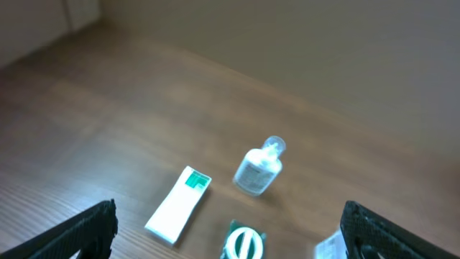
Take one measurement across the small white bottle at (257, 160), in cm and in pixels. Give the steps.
Actual size ≈ 6.1 cm
Edge pixels: (247, 152), (276, 175)
Size in pixels = √((276 − 247)² + (175 − 152)²) = 37 px
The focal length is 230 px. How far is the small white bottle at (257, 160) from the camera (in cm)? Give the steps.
Distance from the camera = focal length × actual size / size in pixels = 230 × 6.1 / 37 = 37.9 cm
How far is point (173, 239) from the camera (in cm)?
35.1
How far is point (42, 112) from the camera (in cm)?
44.4
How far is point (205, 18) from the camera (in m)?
0.60
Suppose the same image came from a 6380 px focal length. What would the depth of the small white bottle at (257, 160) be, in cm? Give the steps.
Distance from the camera = focal length × actual size / size in pixels = 6380 × 6.1 / 37 = 1051.8 cm
